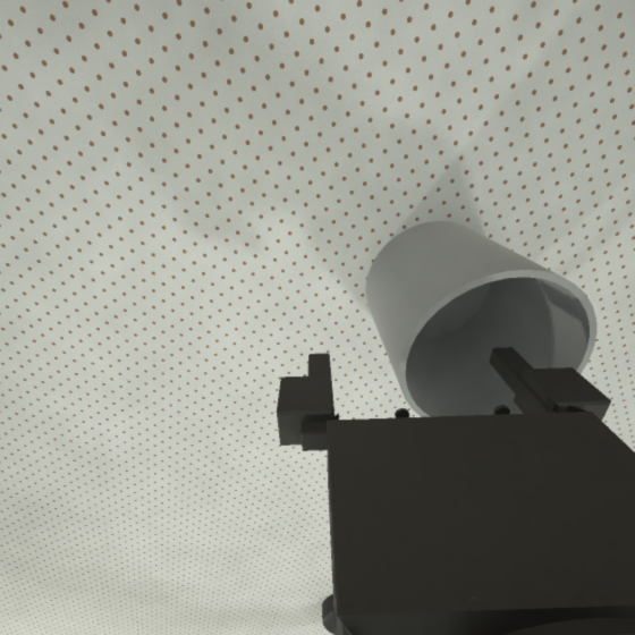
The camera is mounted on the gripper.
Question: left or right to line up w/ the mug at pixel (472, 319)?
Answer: right

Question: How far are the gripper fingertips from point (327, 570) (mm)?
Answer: 375 mm

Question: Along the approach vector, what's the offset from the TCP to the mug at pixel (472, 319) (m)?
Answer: 0.069 m

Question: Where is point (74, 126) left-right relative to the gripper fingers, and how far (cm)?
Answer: left by 17.2 cm

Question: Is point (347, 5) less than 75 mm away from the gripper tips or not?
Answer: no

